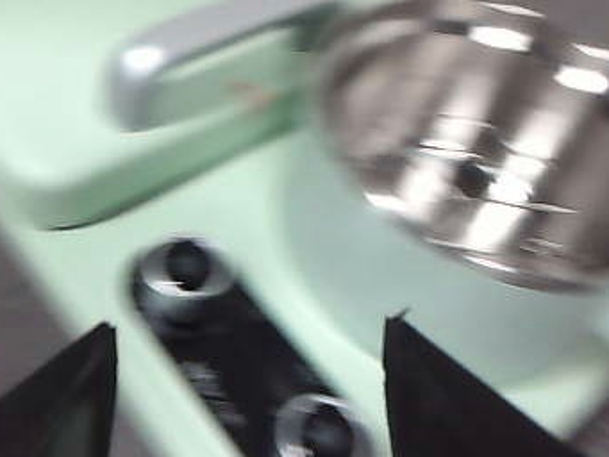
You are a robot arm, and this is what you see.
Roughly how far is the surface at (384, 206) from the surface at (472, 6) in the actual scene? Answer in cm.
Looks like 12.4 cm.
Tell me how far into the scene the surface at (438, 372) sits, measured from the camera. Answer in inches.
It's 4.1 in away.
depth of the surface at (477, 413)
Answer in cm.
9.4 cm, roughly.
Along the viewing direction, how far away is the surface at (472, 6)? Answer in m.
0.362 m, roughly.
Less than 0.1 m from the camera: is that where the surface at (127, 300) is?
No.
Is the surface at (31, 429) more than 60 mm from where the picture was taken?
Yes.
